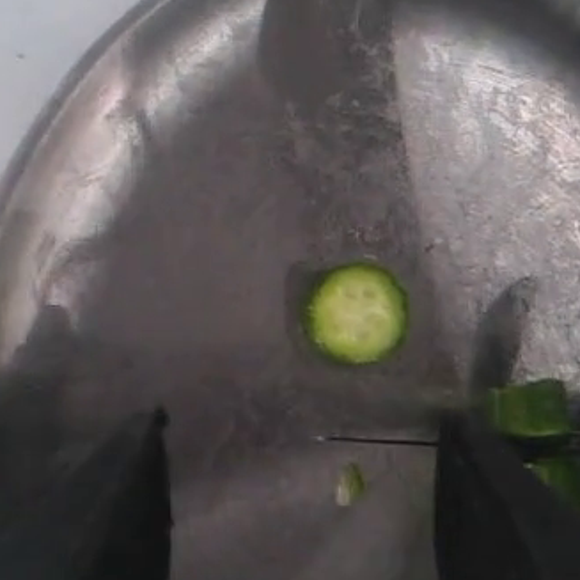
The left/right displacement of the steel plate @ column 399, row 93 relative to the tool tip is 2.7 centimeters to the right.
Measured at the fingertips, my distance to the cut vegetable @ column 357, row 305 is 7.8 centimeters.
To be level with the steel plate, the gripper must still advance 13.0 centimeters.
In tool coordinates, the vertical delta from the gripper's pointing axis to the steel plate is 2.8 centimeters up.
